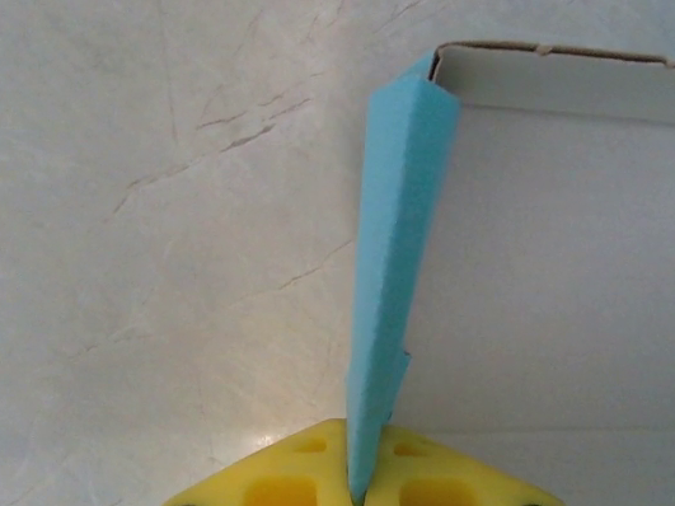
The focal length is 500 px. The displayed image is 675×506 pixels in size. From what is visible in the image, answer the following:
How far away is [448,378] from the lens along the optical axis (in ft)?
0.329

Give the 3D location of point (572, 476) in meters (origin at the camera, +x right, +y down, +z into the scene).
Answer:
(0.055, 0.052, 0.113)

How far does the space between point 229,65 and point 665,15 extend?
0.080 meters

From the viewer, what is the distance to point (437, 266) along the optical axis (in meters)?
0.094

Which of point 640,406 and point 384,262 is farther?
point 640,406

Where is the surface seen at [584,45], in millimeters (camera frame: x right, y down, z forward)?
(45, -38, 90)

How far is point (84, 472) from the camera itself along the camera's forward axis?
0.332ft

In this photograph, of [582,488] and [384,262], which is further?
[582,488]

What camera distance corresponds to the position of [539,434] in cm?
10.8

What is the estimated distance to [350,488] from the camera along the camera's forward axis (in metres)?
0.067

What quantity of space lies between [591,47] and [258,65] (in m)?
0.061

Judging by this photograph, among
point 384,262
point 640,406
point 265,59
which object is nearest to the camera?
point 384,262

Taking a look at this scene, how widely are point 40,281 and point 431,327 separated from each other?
0.073m

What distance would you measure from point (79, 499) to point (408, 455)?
0.072 meters

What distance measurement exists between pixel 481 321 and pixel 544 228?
2.2 centimetres

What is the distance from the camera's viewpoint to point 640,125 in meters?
0.092

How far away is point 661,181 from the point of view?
0.095m

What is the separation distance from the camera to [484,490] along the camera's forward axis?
6.6cm

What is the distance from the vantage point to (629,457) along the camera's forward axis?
0.114m

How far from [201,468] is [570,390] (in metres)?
0.080

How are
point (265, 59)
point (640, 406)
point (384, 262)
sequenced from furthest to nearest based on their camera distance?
point (640, 406), point (265, 59), point (384, 262)

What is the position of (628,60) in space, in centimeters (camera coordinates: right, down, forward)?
(5.5, -3.6, 9.1)

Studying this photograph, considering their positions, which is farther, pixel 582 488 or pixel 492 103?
pixel 582 488
